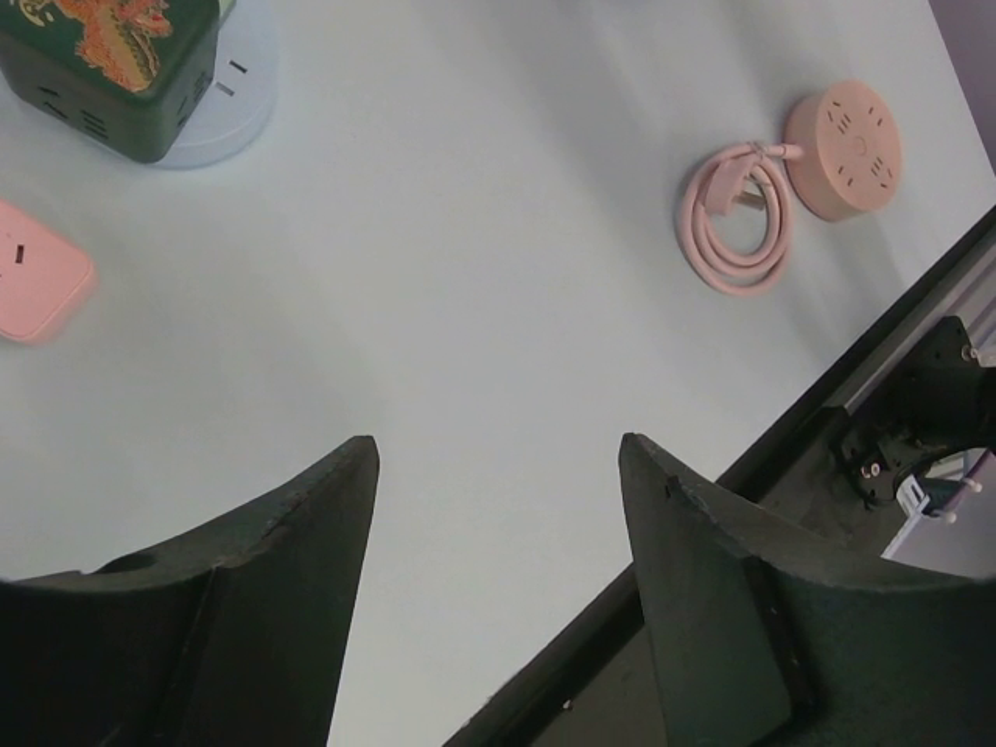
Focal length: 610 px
What depth would a depth sensor at the camera report for the plug at pixel <47, 276>?
[A] 174 centimetres
[B] 24 centimetres
[C] 90 centimetres
[D] 46 centimetres
[B] 24 centimetres
Q: lateral offset of the plug at pixel <47, 276> from the end effector's fingertips.
[A] right: 18 centimetres
[B] left: 18 centimetres
[B] left: 18 centimetres
